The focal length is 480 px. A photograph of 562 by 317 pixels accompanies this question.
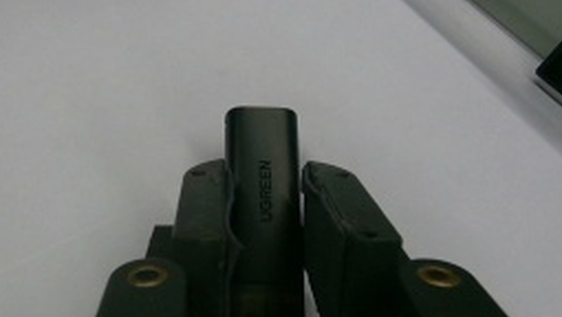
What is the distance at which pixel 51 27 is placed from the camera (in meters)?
0.151

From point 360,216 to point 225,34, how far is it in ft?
0.329

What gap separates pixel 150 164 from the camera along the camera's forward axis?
12.9 cm

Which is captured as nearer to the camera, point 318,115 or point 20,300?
point 20,300

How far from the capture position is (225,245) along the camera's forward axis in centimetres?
7.2

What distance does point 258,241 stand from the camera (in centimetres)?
8.7

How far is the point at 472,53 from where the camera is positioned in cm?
16.9

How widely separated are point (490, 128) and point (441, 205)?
0.111 feet

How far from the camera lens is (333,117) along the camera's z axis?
14.6cm

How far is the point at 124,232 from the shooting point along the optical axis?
0.117 metres

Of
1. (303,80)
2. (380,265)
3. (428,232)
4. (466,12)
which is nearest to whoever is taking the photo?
(380,265)

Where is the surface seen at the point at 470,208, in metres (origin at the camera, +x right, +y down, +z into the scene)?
(0.051, 0.014, 0.136)

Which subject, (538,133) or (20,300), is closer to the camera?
(20,300)

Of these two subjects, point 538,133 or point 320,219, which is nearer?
point 320,219

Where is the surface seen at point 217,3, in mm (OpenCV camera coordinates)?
(-23, -54, 167)

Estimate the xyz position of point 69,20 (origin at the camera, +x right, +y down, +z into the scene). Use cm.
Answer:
(-7.0, -4.6, 15.4)

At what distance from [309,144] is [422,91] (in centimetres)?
4.3

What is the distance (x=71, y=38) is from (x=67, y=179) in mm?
53

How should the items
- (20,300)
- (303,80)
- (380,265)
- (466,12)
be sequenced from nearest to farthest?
(380,265) → (20,300) → (303,80) → (466,12)

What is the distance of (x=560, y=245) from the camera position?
0.437 feet

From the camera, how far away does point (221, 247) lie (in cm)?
7.1

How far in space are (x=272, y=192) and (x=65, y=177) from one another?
0.064 meters

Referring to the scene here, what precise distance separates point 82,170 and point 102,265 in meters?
0.028
